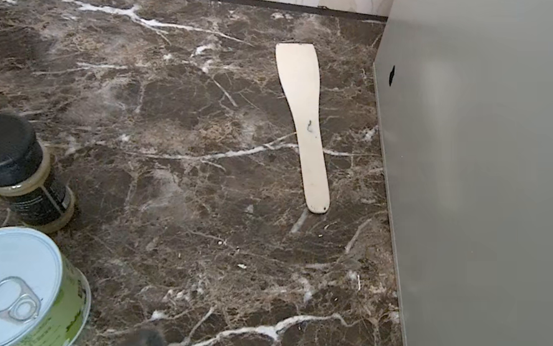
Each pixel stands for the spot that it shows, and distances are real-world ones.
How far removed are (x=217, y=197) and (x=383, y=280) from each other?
17.0 cm

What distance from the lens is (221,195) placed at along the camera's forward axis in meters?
0.421

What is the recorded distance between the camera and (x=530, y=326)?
182 mm

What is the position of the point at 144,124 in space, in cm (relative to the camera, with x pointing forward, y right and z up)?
(45.5, -12.5, 4.8)

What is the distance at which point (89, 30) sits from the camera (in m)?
0.510

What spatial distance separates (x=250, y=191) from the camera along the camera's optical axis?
0.424 m

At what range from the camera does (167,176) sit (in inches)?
16.88

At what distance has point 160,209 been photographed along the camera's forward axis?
0.413 m

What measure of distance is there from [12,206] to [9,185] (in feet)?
0.108

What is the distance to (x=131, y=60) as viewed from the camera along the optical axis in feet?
1.615

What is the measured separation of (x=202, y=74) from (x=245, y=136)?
9.1 centimetres

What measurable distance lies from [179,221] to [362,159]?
0.186 metres

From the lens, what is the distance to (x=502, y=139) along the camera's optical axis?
0.671 feet

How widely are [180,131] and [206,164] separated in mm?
44

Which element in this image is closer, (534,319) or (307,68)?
(534,319)

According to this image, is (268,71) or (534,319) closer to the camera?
(534,319)

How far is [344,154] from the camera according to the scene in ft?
1.469

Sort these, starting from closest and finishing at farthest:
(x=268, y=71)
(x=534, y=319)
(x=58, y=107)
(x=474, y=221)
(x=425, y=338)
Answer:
(x=534, y=319) → (x=474, y=221) → (x=425, y=338) → (x=58, y=107) → (x=268, y=71)

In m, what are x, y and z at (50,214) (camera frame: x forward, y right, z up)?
(0.381, -0.169, -0.027)

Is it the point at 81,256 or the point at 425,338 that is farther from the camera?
the point at 81,256

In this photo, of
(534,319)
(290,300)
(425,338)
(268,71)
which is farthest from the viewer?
(268,71)

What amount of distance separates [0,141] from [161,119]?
0.156m

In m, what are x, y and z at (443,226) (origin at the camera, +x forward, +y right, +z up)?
(0.283, 0.118, -0.036)
